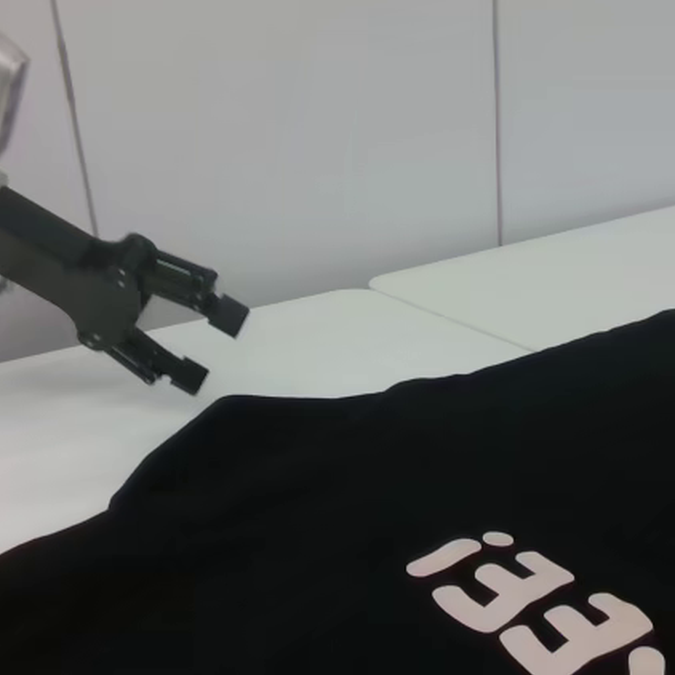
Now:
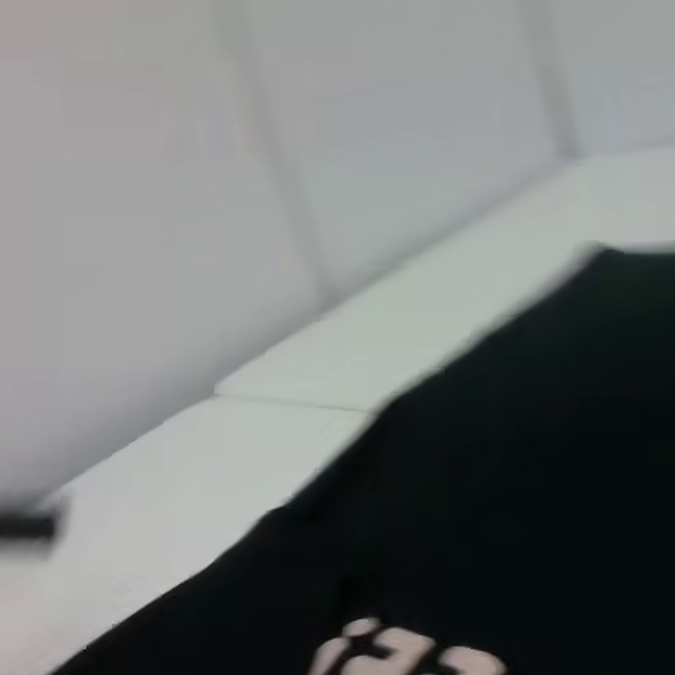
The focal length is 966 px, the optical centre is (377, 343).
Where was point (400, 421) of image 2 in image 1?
[561, 363]
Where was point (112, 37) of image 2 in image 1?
out of view
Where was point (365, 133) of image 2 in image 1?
[590, 76]
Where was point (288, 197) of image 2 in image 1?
[494, 117]
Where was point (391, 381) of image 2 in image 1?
[553, 325]
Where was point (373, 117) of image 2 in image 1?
[604, 62]
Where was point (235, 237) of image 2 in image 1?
[431, 140]
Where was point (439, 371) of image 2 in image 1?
[608, 329]
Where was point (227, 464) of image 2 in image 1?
[370, 353]
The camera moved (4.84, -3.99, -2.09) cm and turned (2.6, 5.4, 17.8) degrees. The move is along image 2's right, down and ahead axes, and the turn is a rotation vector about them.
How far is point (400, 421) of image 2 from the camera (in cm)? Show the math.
In image 1: (561, 363)
Lens distortion: small
Without the rotation = (561, 363) rotated by (-2.6, -5.4, -17.8) degrees = (474, 363)
Shift in x = 474 - 400 = 74 px
Pixels from centre = 474 - 377 = 97 px
Depth = (focal length * move right - pixels from centre * move ahead) / shift = (966 * 4.84 - 97 * (-2.09)) / 74 = (4675.44 - (-202.73)) / 74 = 4878.17 / 74 = 65.9 cm
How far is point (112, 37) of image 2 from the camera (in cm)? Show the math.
In image 1: out of view, so can't triangulate
Depth: about 85.1 cm
